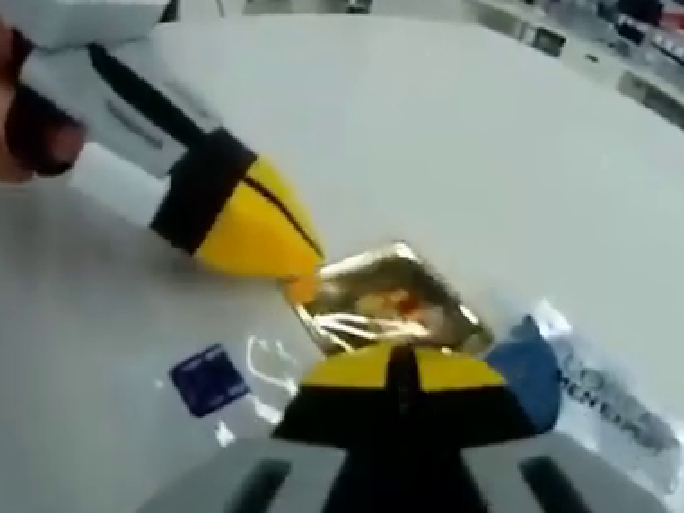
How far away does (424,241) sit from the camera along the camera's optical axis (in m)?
0.18

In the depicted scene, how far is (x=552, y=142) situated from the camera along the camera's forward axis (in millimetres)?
308

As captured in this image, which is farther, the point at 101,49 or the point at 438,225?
the point at 438,225

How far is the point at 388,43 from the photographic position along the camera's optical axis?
459 mm

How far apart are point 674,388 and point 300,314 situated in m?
0.19

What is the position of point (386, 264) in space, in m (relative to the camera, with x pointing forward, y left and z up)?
(0.170, -0.020, -0.004)

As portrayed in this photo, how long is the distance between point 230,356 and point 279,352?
0.02m

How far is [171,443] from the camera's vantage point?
10.0 cm

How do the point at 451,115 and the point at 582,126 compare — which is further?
the point at 582,126

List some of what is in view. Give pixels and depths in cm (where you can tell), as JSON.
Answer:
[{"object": "clear packet", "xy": [616, 409]}, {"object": "small blue sachet", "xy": [209, 379], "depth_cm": 11.8}, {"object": "gold sachet", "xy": [383, 295], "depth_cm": 15.7}]

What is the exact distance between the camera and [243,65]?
31.6cm

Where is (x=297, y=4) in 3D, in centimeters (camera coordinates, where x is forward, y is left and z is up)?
(323.9, 55.6, 254.8)

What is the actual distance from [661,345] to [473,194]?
150mm

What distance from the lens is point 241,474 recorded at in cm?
5.9

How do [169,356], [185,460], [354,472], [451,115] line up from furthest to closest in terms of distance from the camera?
[451,115], [169,356], [185,460], [354,472]

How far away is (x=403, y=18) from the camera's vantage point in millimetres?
632

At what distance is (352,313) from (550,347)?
0.08 meters

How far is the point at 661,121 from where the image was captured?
1.819ft
